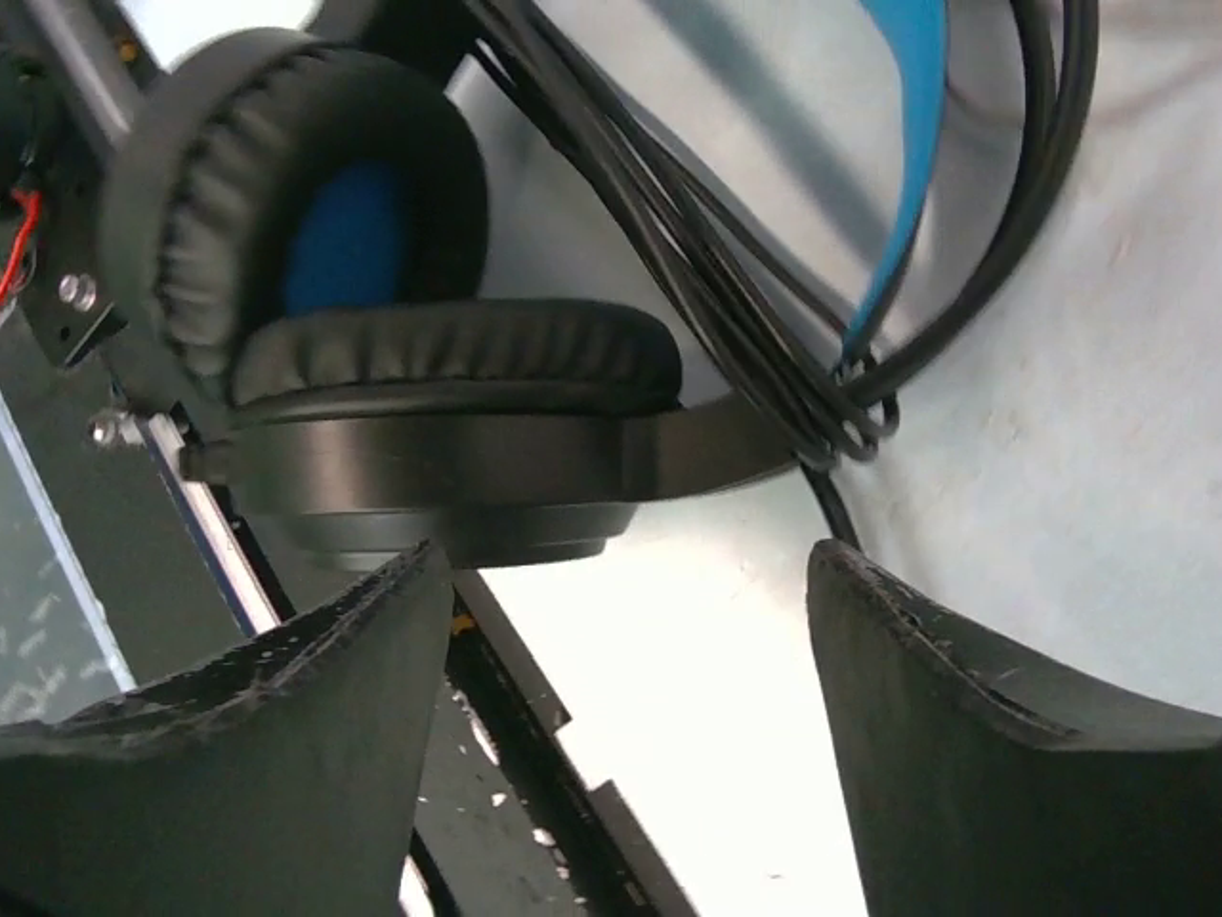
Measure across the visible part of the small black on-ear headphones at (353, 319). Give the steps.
Actual span ≈ 13.4 cm
Endpoints: (145, 105), (582, 556)
Span in pixels = √((582 − 145)² + (556 − 105)²) = 628 px
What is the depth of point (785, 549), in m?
0.218
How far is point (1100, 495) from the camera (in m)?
0.190
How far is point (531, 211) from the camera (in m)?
0.251
